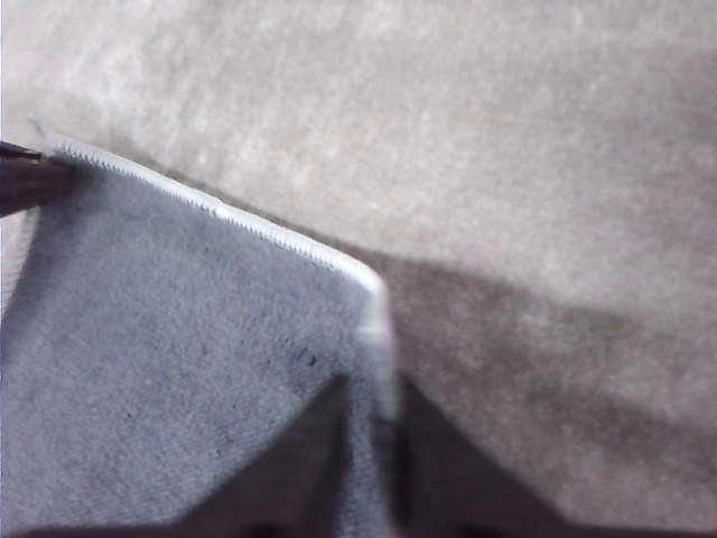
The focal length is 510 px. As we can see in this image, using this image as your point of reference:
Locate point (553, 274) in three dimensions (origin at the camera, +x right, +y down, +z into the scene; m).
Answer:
(0.048, 0.002, 0.131)

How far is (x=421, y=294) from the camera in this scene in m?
0.147

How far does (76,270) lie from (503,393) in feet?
0.648

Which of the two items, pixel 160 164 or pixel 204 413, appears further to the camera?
pixel 160 164

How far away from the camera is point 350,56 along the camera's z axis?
0.626 feet

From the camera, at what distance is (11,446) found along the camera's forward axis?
0.706 feet

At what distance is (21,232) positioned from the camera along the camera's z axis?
26.8 cm

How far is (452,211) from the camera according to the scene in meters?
0.150

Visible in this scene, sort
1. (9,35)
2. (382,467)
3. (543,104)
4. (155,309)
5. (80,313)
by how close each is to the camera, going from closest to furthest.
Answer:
1. (382,467)
2. (543,104)
3. (155,309)
4. (80,313)
5. (9,35)

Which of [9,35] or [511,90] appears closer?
[511,90]

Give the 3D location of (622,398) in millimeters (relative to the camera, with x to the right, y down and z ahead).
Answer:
(58, 30, 116)

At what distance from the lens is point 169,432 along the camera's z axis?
6.96 inches

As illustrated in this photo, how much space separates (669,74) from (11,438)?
0.275 meters

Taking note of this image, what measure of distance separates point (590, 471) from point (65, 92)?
325 mm

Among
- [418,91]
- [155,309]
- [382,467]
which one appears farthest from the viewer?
[155,309]

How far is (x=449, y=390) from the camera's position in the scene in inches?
5.31

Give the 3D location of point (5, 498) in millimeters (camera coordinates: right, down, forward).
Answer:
(-150, 95, 208)

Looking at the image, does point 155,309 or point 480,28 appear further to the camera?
point 155,309

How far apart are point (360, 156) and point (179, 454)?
0.118m

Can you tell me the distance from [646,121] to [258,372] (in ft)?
0.440

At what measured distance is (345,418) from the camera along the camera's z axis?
9.8 centimetres

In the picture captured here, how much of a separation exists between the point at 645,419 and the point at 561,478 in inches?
0.90

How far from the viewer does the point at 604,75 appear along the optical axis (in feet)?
0.461
